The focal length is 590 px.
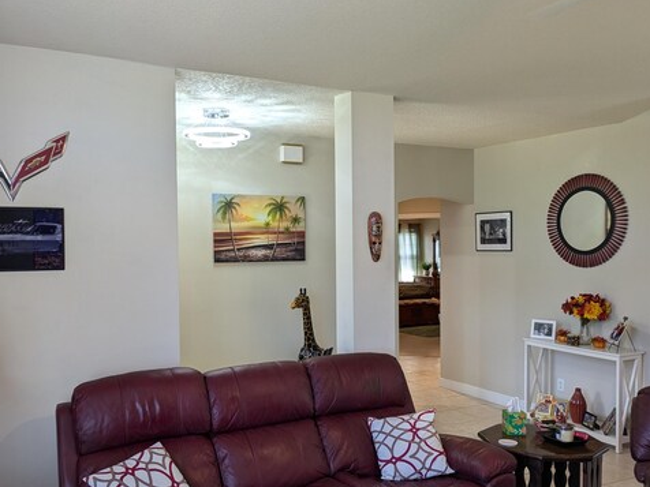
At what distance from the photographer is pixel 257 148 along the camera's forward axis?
5.18 metres

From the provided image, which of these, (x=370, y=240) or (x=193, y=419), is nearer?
(x=193, y=419)

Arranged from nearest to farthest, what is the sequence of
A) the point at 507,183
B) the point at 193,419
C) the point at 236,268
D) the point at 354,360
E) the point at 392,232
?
the point at 193,419 < the point at 354,360 < the point at 392,232 < the point at 236,268 < the point at 507,183

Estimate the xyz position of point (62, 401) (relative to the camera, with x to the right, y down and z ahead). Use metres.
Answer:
(-1.36, 0.82, 2.99)

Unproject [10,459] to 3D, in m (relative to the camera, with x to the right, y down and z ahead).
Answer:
(-1.57, 1.07, 2.86)

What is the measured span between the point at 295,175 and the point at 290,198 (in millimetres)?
221

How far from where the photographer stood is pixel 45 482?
295 centimetres

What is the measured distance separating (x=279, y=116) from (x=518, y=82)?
177 centimetres

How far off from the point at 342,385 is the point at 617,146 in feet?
11.0

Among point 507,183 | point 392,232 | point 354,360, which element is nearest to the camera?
point 354,360

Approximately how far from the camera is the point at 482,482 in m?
2.84

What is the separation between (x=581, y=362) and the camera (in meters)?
5.27

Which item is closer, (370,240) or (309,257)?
(370,240)

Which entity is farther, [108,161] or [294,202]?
[294,202]

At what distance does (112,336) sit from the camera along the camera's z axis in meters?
3.15

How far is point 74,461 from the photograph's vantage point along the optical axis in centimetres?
258

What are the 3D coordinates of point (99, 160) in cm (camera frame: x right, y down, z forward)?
(-120, -44, 314)

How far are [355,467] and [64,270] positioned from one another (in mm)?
1827

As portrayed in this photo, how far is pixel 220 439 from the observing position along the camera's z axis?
114 inches

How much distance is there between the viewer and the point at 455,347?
21.6ft

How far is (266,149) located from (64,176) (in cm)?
237

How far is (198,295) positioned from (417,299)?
780 cm

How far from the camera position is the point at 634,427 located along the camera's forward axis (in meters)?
3.02
